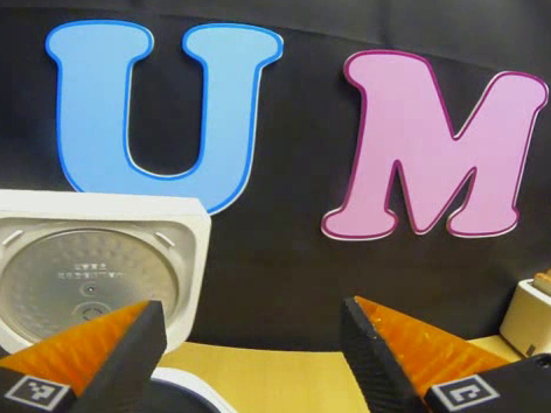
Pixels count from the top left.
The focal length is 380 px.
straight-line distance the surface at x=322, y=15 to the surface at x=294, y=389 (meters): 0.691
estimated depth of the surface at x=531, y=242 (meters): 0.612
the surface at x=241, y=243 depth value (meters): 0.565
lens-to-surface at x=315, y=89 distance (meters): 0.475
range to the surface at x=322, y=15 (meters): 0.438
